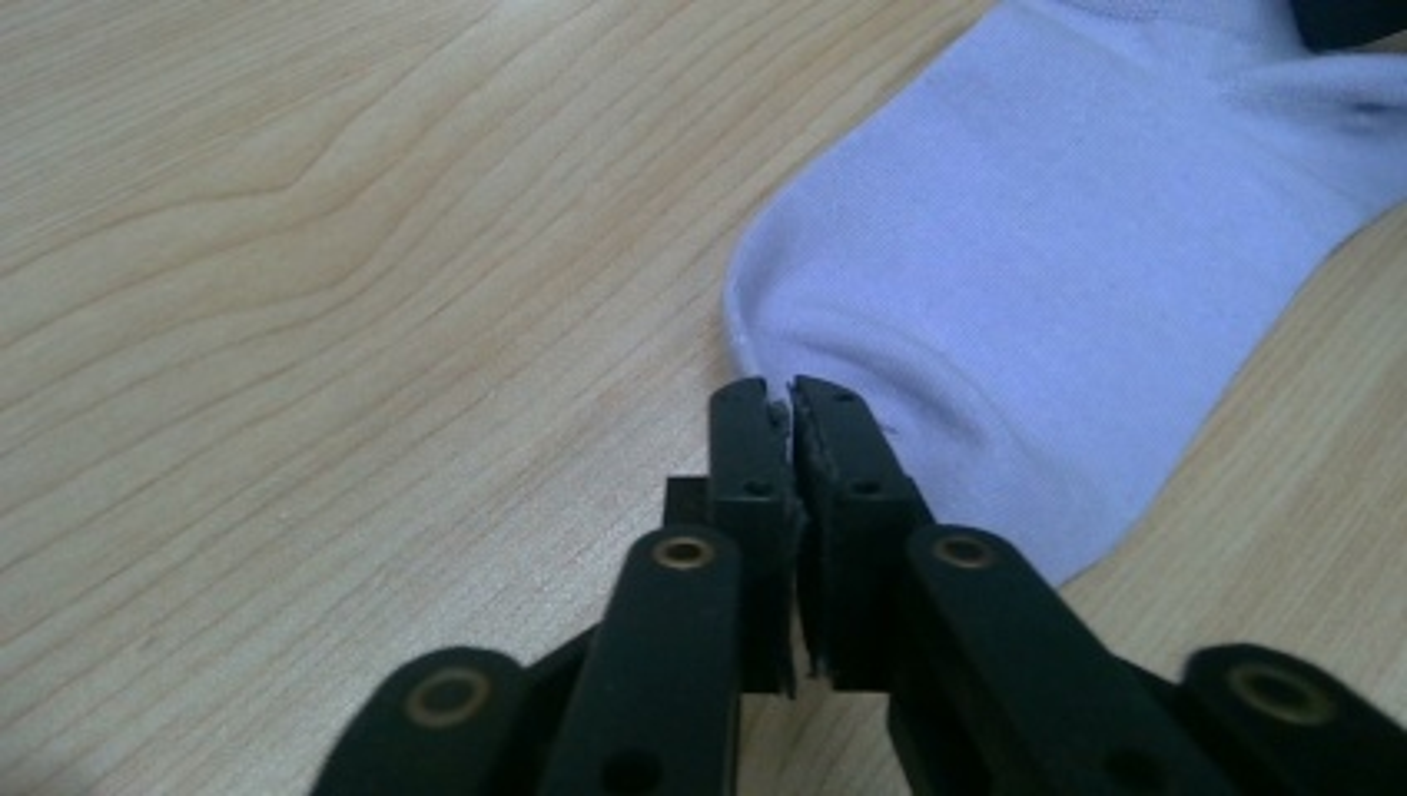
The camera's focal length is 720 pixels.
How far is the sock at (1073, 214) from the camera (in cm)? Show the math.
Actual size ~ 8.1 cm
Edge pixels: (915, 84), (1246, 356)
Size in pixels = sqrt((1246 - 915)**2 + (356 - 84)**2) = 428 px
Depth = focal length * actual size / size in pixels = 720 * 8.1 / 428 = 13.6 cm
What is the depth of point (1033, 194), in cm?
13.5
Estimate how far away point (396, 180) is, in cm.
13.7
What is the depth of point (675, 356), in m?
0.126
